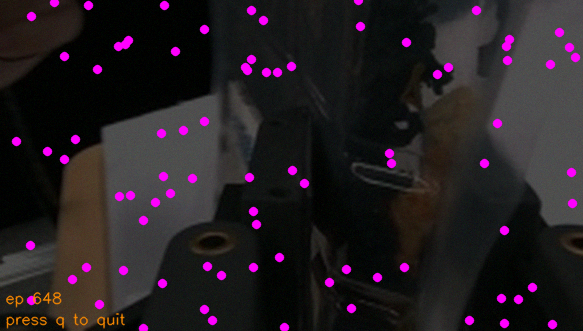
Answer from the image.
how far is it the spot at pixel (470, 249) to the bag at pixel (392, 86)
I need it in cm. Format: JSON {"answer_cm": 2.7}
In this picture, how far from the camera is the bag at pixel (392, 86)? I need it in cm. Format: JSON {"answer_cm": 8.7}
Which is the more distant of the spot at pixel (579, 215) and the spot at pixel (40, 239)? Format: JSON {"answer": "spot at pixel (40, 239)"}
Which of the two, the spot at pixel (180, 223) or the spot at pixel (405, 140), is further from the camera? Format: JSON {"answer": "spot at pixel (180, 223)"}
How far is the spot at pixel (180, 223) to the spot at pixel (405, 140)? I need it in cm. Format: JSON {"answer_cm": 25.5}
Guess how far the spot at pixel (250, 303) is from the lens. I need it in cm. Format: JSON {"answer_cm": 6.3}
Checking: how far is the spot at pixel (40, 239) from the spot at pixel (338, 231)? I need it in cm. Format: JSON {"answer_cm": 142.5}
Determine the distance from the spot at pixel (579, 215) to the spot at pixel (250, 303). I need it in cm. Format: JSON {"answer_cm": 25.2}
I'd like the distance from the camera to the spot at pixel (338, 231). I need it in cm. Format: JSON {"answer_cm": 9.5}
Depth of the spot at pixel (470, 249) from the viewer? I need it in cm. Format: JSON {"answer_cm": 8.3}
